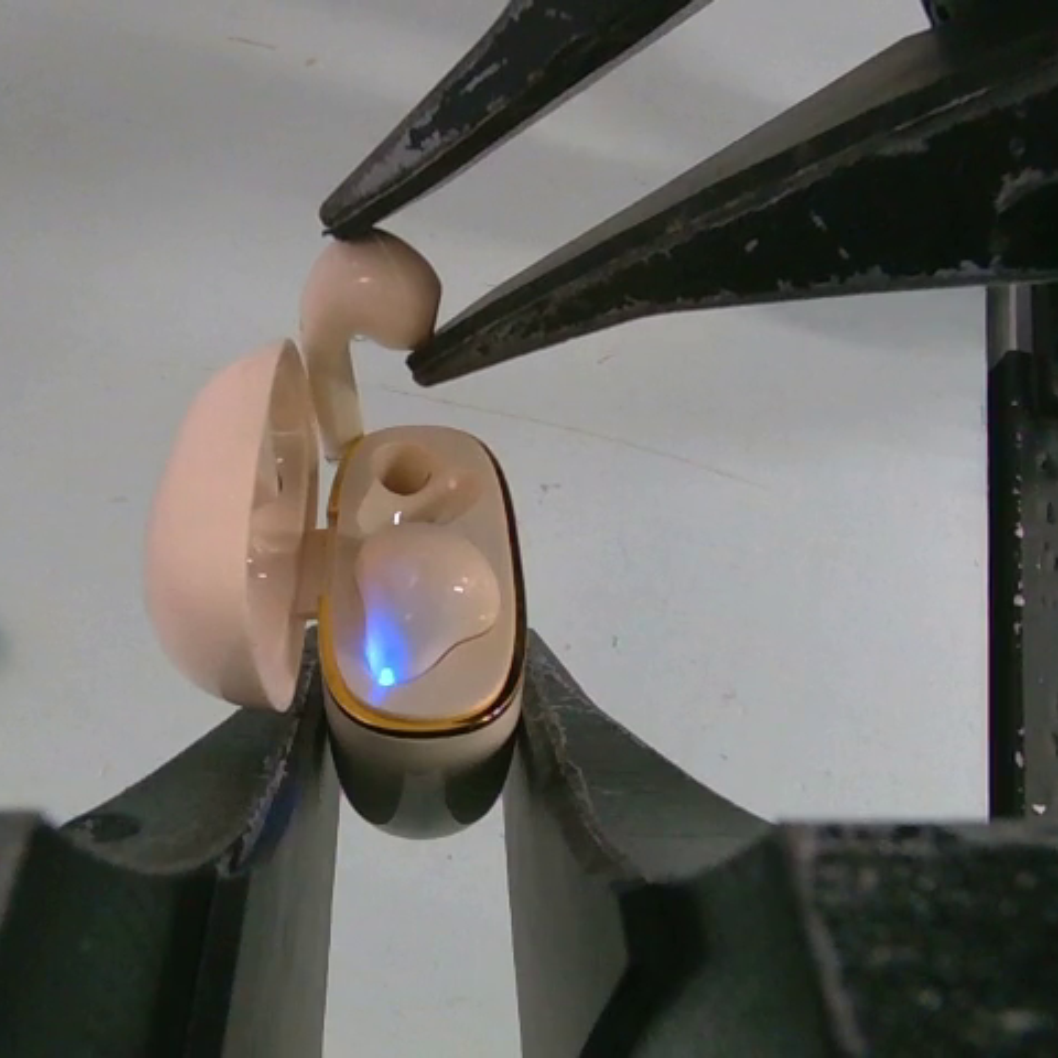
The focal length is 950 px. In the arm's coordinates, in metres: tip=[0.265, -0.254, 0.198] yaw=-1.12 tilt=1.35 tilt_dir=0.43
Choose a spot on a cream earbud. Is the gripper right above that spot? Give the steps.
Cream earbud: pixel (424, 571)
Going straight down, the gripper lands at: (430, 651)
Error right in the picture ≈ -0.003 m
Error up in the picture ≈ -0.009 m (as if seen from straight overhead; perspective puts the point's pixel above the landing spot)
Picture right, in the arm's axes = (cos(yaw), sin(yaw)) = (cos(-1.12), sin(-1.12)) = (0.436, -0.900)
Picture up, in the arm's axes = (-sin(yaw), cos(yaw)) = (0.900, 0.436)
Move = error right × picture right + error up × picture up = -0.003 × (0.436, -0.900) + (-0.009) × (0.900, 0.436) = (-0.009, -0.001) m
Target = tip + move = (0.265, -0.254) + (-0.009, -0.001) = (0.256, -0.255) m
Distance to move = √((-0.009)² + (-0.001)²) = 0.009 m
Lined up (within 0.02 m)? 0.009 < 0.02, so yes
